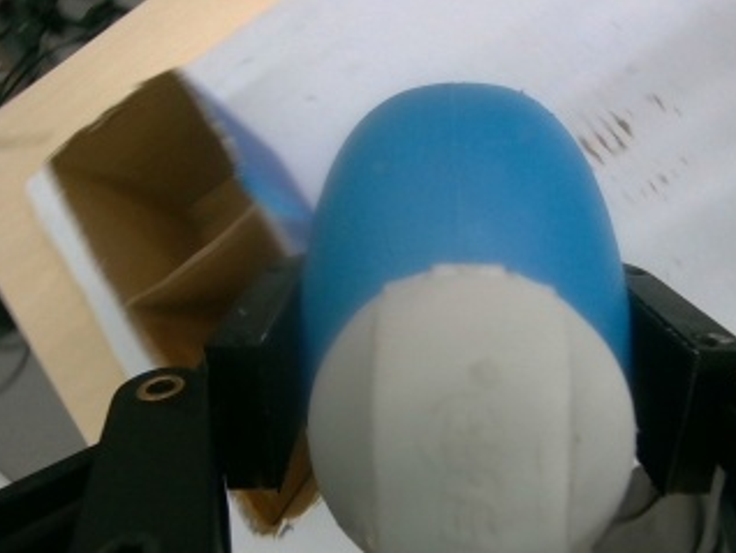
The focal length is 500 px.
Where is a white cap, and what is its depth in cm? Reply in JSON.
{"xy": [473, 424], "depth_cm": 5.9}
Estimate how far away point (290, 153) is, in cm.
44.3
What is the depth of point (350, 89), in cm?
43.9
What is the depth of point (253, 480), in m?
0.08
